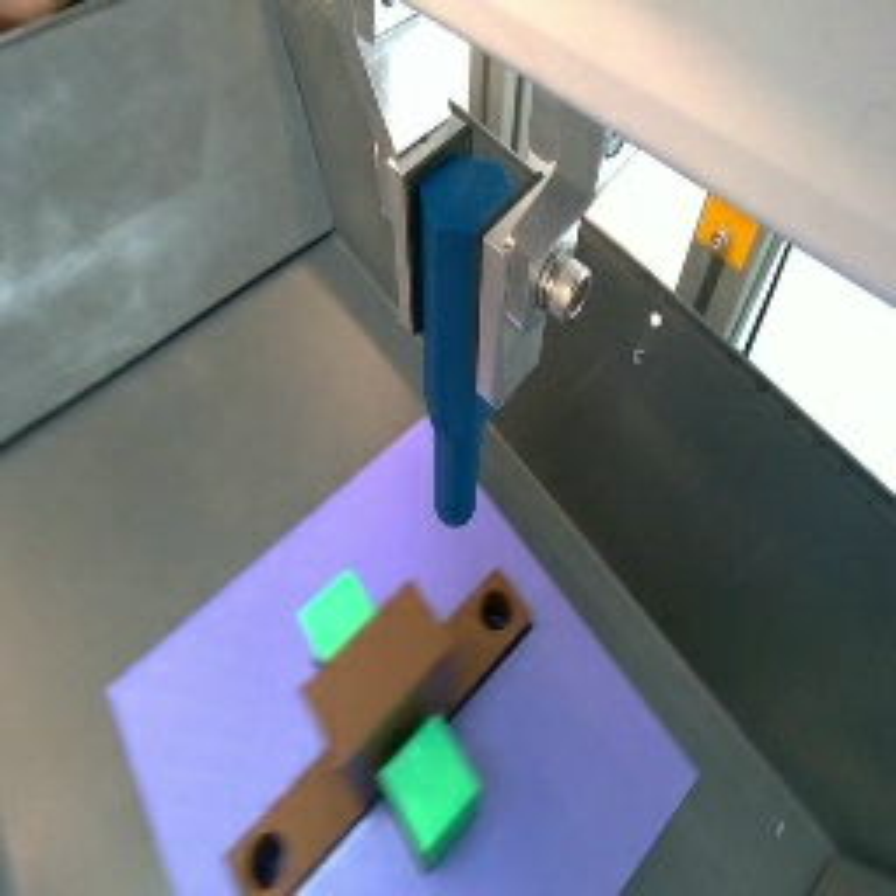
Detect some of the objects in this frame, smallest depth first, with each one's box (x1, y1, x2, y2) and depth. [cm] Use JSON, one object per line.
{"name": "brown block with holes", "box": [304, 584, 455, 798], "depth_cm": 22.8}
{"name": "green block", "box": [378, 718, 483, 868], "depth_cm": 23.1}
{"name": "green block", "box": [298, 570, 374, 665], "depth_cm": 26.7}
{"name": "brown block with holes", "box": [231, 752, 371, 896], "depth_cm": 26.8}
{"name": "purple square sheet", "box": [108, 424, 696, 896], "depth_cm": 28.3}
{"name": "brown block with holes", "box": [444, 570, 532, 714], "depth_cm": 32.7}

